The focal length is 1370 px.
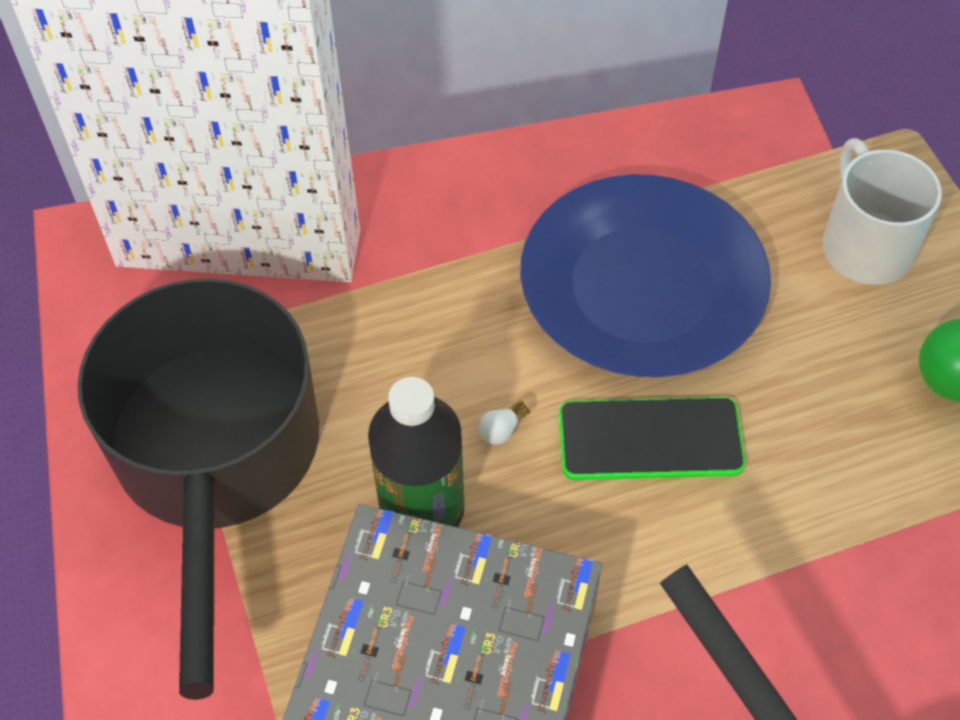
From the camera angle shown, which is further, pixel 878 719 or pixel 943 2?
pixel 943 2

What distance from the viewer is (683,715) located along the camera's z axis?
3.168 feet

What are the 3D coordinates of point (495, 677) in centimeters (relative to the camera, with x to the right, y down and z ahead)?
(1.0, 20.9, 90.2)

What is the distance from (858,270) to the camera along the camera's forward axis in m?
1.150

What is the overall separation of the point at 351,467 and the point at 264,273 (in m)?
0.202

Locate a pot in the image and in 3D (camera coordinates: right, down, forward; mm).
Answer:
(205, 410), at (-220, 40, 1096)

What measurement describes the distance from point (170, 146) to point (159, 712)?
417 millimetres

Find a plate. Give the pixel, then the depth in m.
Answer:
(645, 275), 1.163 m

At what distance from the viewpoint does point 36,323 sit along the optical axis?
190.5cm

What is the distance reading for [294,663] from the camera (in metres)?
0.987

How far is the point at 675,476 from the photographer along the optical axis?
106.1 centimetres

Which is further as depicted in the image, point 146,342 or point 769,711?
point 146,342

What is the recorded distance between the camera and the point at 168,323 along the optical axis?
3.554ft

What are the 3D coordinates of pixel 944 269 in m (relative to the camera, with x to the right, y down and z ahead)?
(0.397, -0.077, 1.169)

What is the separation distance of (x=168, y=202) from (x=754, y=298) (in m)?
0.484

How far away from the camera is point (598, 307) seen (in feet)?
3.759

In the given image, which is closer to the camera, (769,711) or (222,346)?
(769,711)

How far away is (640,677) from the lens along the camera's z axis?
0.981 metres
